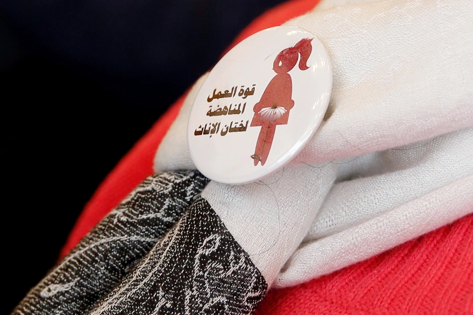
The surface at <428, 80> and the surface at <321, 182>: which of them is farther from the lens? surface at <321, 182>
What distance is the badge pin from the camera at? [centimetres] 18.4
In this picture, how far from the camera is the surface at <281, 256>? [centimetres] 19.2
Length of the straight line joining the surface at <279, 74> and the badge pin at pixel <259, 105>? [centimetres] 1.2
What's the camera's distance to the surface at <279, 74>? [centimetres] 18.6
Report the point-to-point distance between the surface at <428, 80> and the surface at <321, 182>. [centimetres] 5.2
